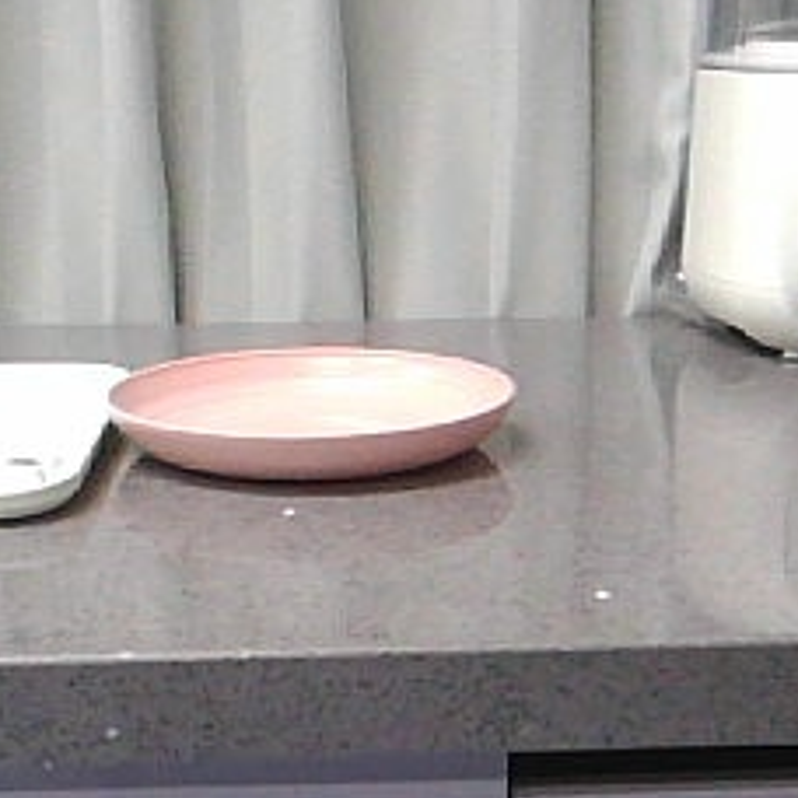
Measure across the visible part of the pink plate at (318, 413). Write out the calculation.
Physical span ≈ 17.9 cm
Edges: (113, 413), (502, 413)
Apparent span = 502 − 113 = 389 px
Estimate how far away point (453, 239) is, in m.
1.19
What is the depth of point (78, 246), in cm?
117.4
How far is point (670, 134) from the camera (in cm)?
116.6
